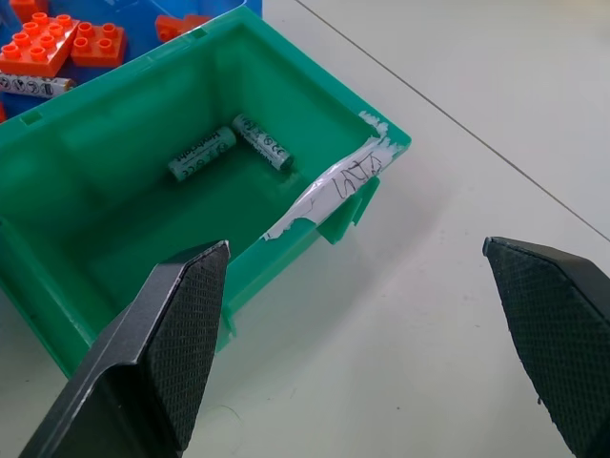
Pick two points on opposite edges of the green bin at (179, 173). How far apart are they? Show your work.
Actual size ≈ 17.8 cm
Opposite edges: (24, 317), (307, 56)
Size in pixels = √((307 - 24)² + (317 - 56)²) = 385 px
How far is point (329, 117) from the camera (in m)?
0.205
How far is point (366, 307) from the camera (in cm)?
22.5
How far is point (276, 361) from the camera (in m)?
0.204
